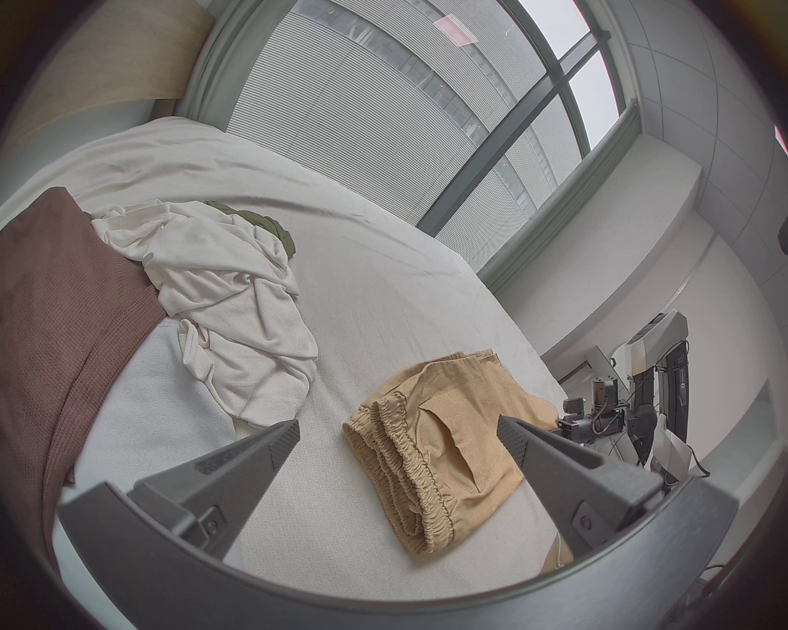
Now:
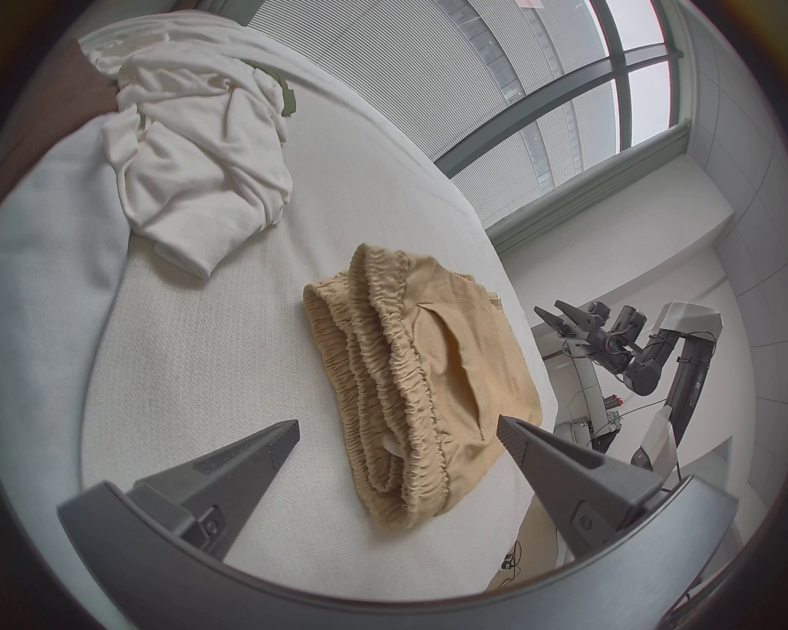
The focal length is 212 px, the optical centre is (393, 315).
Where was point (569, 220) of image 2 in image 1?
[556, 239]
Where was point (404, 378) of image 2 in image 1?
[413, 473]
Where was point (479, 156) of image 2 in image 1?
[458, 207]
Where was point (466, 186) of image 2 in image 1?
[454, 235]
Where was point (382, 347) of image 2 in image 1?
[397, 456]
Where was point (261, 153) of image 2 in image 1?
[291, 333]
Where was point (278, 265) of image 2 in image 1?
[323, 410]
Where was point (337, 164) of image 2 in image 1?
[339, 294]
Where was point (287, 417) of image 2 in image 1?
[350, 502]
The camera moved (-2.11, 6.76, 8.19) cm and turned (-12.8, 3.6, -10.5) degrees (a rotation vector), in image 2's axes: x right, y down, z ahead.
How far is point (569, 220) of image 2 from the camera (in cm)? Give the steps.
In image 1: (556, 239)
Lens distortion: too large to triangulate
Depth ≈ 149.5 cm
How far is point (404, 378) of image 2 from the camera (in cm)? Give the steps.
In image 1: (413, 473)
Lens distortion: too large to triangulate
Depth ≈ 9.9 cm
